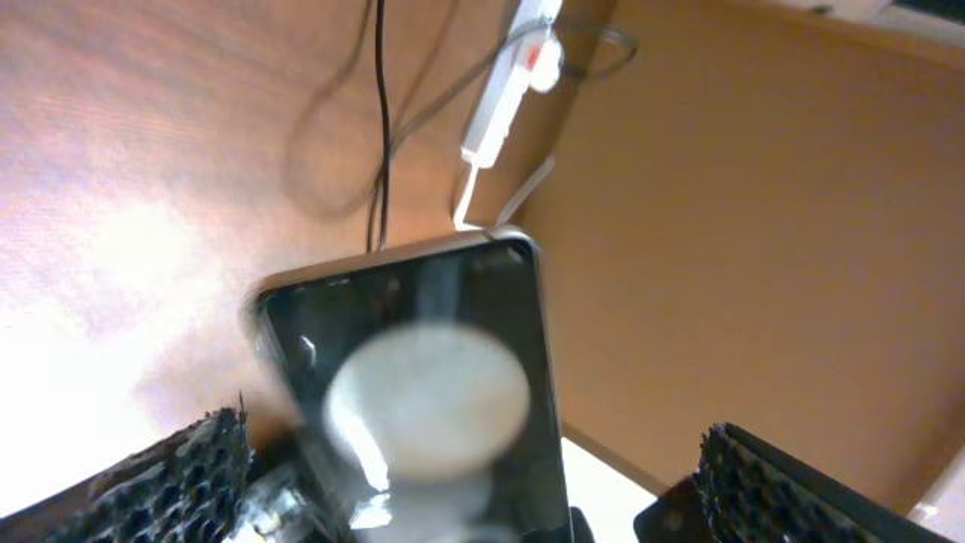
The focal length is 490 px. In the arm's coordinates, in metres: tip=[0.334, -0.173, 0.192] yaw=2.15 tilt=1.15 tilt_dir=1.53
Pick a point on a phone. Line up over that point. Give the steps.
Phone: pixel (386, 442)
Going straight down, the gripper lands: left of the picture
Offset right in the picture: about -0.004 m
Offset up in the picture: about -0.041 m
Picture right, in the arm's axes = (cos(yaw), sin(yaw)) = (cos(2.15), sin(2.15)) = (-0.547, 0.837)
Picture up, in the arm's axes = (-sin(yaw), cos(yaw)) = (-0.837, -0.547)
Move = offset right * picture right + offset up * picture up = -0.004 * (-0.547, 0.837) + (-0.041) * (-0.837, -0.547) = (0.037, 0.019) m
New position = tip + move = (0.334, -0.173) + (0.037, 0.019) = (0.371, -0.154) m
Distance to move = sqrt(0.037^2 + 0.019^2) = 0.042 m
Lined up already (within 0.02 m)? 0.042 >= 0.02, so no
